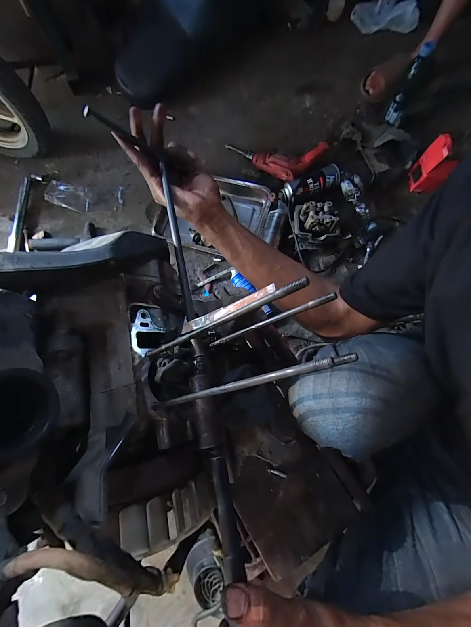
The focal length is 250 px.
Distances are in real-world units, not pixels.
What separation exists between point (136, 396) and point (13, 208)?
1030 millimetres

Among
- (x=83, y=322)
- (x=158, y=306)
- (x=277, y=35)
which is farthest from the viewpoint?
(x=277, y=35)

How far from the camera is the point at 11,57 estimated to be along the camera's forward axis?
1047 millimetres

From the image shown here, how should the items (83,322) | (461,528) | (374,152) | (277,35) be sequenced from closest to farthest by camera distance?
(83,322) < (461,528) < (374,152) < (277,35)

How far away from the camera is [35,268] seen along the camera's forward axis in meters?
0.21

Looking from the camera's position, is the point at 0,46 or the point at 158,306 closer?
the point at 158,306

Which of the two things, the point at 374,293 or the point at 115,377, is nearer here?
the point at 115,377

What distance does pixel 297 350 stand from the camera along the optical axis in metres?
0.72

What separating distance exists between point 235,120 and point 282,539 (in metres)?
1.19

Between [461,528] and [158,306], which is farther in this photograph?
[461,528]

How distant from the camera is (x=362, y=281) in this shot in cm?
34.2

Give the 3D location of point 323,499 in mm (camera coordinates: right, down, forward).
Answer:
(131, 277, 373)

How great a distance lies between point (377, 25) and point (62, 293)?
1.45 m

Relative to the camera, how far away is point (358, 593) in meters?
0.26

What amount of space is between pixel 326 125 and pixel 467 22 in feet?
1.74

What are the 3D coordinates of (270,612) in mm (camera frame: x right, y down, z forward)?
(26, 217, 182)

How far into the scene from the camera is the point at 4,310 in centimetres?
19.2

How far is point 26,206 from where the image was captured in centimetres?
87.4

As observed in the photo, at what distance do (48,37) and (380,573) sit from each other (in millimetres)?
1732

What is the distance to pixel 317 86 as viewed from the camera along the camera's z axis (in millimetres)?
1004

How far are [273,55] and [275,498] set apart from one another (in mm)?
1401

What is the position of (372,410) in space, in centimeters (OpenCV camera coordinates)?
(13.5, 9.5, 24.7)

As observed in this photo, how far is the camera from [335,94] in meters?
0.92
